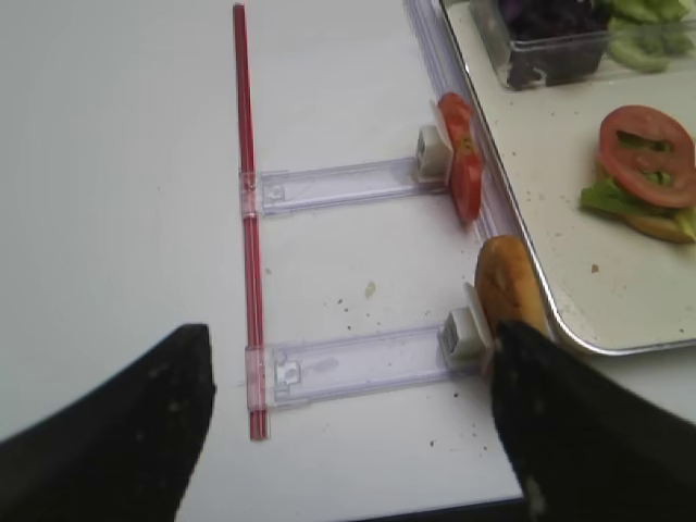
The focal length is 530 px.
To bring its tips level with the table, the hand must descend 20.7 cm.
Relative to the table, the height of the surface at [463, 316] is 4.3 cm.
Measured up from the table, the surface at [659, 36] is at 2.7 cm.
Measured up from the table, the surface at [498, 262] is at 7.8 cm.
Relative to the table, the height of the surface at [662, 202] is 2.7 cm.
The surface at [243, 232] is 0.0 cm above the table.
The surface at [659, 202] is 2.6 cm above the table.
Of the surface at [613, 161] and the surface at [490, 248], the surface at [613, 161] is lower.
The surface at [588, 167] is 0.0 cm above the table.
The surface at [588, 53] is 2.5 cm above the table.
